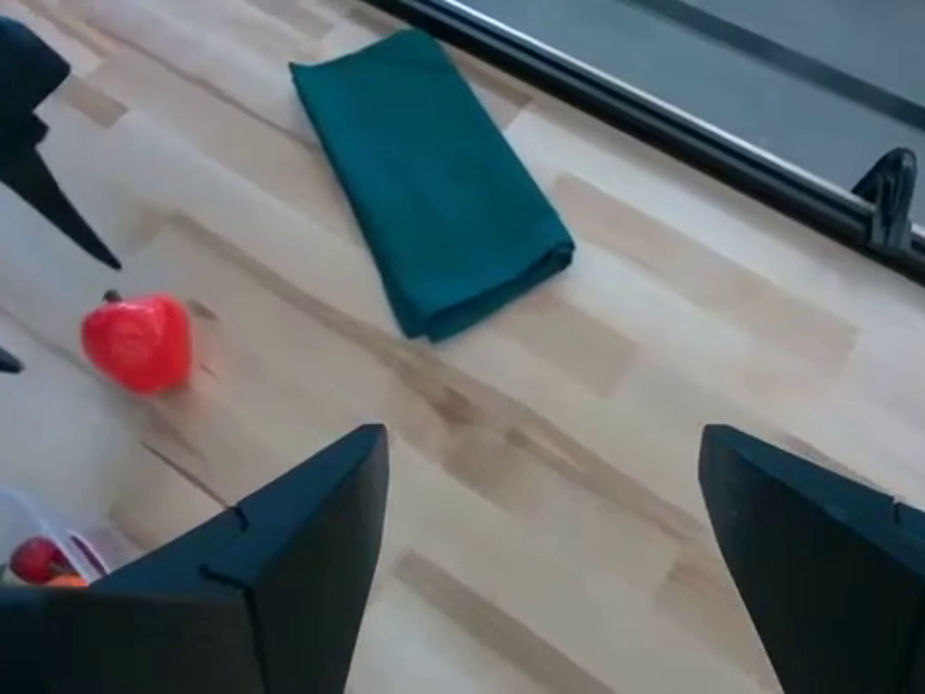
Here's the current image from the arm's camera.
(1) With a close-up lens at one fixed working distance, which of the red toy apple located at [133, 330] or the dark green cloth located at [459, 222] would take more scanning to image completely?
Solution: The dark green cloth.
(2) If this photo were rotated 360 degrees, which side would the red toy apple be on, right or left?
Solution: Left.
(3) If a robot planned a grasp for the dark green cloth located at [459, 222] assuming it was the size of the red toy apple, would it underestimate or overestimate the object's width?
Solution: Underestimate.
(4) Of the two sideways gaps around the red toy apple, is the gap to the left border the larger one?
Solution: No.
